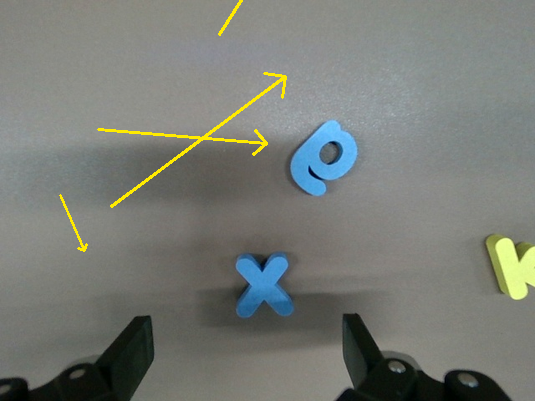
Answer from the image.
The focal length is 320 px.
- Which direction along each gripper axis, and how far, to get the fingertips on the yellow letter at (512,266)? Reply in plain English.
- 129 mm right, 29 mm up and 6 mm back, relative to the hand.
